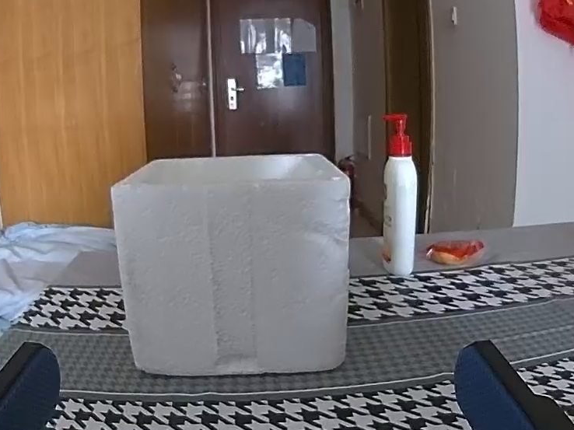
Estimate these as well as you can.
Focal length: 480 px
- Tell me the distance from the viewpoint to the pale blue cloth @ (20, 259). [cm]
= 139.8
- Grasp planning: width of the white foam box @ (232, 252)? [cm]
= 17.6
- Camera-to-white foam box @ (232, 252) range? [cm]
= 35.6
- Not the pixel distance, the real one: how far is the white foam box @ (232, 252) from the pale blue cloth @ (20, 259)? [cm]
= 128.4
